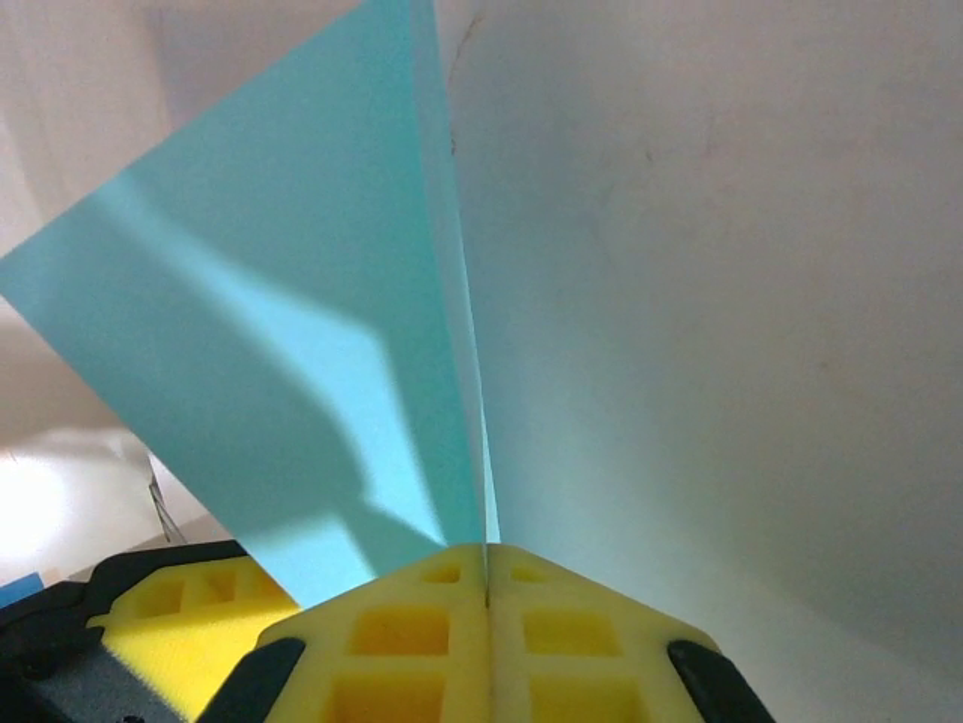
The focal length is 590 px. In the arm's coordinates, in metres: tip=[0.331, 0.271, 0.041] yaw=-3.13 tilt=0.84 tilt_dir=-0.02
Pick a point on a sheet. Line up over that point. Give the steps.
Sheet: at (303, 347)
Where the gripper would land: (600, 498)
Gap right in the image ≈ -0.050 m
Gap up in the image ≈ 0.025 m
Image right, in the arm's axes = (cos(yaw), sin(yaw)) = (cos(-3.13), sin(-3.13)) = (-1.000, -0.012)
Image up, in the arm's axes = (-sin(yaw), cos(yaw)) = (0.012, -1.000)
Move = gap right × image right + gap up × image up = -0.050 × (-1.000, -0.012) + 0.025 × (0.012, -1.000) = (0.050, -0.024) m
Target = tip + move = (0.331, 0.271) + (0.050, -0.024) = (0.381, 0.247) m
Distance to move = √(0.050² + (-0.024)²) = 0.055 m
Lined up to begin with (within 0.02 m)? 0.055 ≥ 0.02, so no
